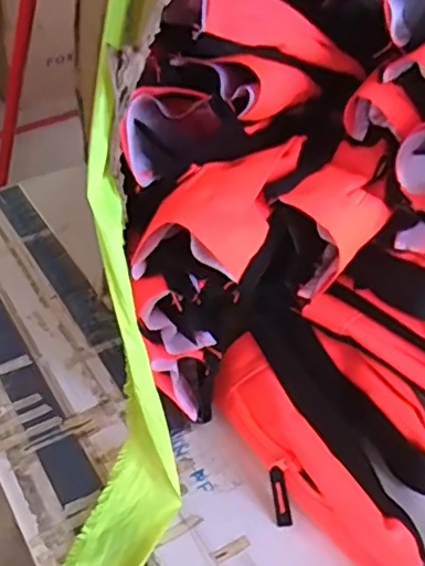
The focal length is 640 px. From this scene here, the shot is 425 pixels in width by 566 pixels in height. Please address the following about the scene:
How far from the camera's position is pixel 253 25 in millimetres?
551

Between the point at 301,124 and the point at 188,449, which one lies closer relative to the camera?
the point at 188,449

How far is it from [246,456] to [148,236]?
0.223 m

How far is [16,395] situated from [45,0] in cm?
184.3

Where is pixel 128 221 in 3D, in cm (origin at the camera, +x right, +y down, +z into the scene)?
(-6.1, -4.3, 46.1)

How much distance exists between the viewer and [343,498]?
18.74 inches

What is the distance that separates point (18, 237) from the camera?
75.8 centimetres

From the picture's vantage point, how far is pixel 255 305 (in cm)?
58.7

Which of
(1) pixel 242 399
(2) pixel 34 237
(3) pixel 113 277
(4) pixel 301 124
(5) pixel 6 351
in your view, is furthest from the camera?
(2) pixel 34 237

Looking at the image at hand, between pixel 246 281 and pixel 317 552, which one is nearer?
pixel 246 281

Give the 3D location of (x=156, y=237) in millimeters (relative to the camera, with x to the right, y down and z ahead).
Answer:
(-40, -30, 442)

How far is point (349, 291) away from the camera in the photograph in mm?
597

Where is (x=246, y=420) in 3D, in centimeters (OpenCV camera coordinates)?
(2.8, 11.7, 54.3)

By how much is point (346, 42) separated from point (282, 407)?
1.296 feet

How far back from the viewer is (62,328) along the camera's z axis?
2.157 feet

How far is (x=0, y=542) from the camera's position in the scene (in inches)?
47.79

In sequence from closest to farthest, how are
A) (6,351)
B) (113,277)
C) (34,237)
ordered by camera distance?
(113,277), (6,351), (34,237)

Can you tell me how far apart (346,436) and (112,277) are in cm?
26.3

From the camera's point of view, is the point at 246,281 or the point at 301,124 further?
the point at 301,124

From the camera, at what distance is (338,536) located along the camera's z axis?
47.1 cm

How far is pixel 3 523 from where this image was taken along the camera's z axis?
1238 millimetres

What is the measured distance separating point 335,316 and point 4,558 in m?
0.948

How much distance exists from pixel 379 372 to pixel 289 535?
155 mm
